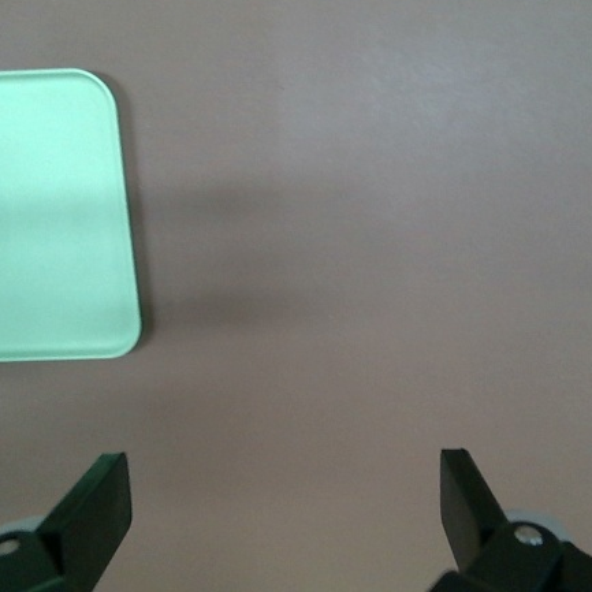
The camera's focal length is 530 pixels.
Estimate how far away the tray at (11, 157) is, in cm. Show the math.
Actual size ≈ 27.1 cm
Opposite edges: (2, 73), (10, 360)
Size in pixels = √((10 − 2)² + (360 − 73)²) = 287 px
Distance = focal length × actual size / size in pixels = 530 × 27.1 / 287 = 50.0 cm
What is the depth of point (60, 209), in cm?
48.5
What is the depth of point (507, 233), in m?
0.490
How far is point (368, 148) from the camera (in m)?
0.473
